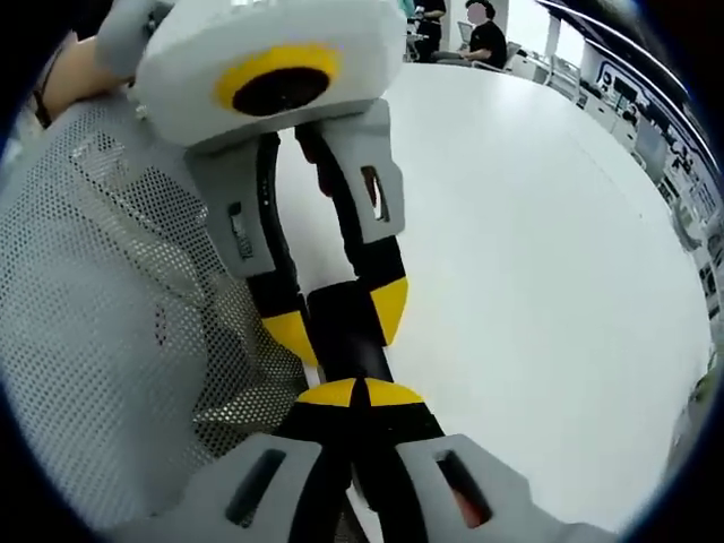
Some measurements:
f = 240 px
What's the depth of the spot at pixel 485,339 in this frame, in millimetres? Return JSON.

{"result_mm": 149}

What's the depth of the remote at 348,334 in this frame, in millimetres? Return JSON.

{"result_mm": 137}

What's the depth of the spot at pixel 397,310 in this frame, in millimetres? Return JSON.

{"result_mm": 127}

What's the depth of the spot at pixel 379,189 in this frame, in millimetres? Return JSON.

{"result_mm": 97}

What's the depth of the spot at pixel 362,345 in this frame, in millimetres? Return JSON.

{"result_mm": 135}

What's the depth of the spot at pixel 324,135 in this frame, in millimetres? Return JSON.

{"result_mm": 79}

